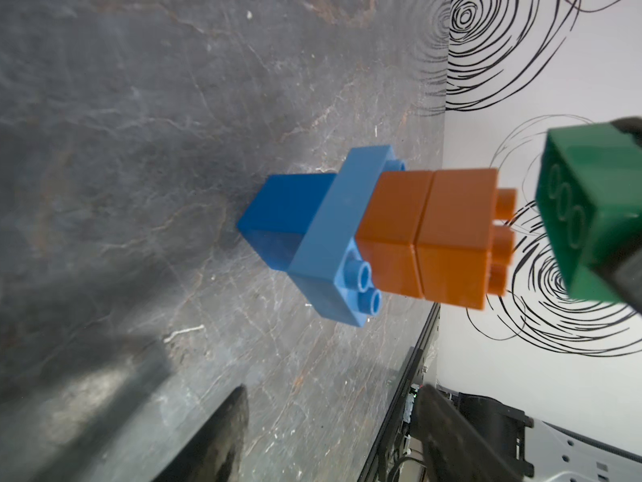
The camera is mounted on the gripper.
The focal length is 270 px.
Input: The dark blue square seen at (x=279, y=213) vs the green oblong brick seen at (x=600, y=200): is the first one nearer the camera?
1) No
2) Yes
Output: 1
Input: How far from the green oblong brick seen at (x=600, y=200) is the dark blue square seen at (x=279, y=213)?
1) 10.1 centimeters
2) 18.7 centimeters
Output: 1
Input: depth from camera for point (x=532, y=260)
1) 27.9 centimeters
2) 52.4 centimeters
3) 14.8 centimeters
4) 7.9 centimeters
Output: 2
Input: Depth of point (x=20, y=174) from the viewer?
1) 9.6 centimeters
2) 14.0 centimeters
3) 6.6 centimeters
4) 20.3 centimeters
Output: 3
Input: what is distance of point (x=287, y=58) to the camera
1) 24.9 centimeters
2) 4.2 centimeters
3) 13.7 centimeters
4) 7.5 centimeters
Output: 3
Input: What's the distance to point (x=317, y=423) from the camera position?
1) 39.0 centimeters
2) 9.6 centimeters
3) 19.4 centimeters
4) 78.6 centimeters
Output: 3
